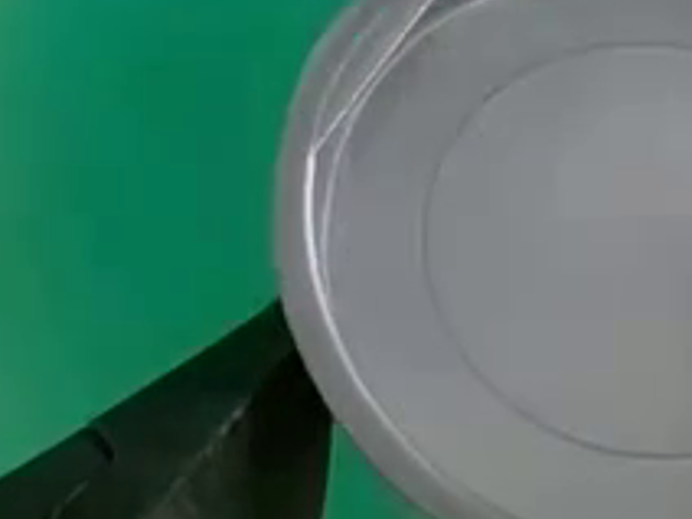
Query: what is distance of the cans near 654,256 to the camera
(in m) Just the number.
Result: 0.090
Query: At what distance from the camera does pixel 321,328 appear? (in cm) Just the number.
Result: 8.4
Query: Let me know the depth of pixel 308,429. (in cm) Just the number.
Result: 9.3
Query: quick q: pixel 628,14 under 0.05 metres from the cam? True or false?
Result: false
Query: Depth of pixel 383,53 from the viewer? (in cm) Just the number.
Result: 9.2
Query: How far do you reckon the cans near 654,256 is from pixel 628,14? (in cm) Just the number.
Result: 2.3
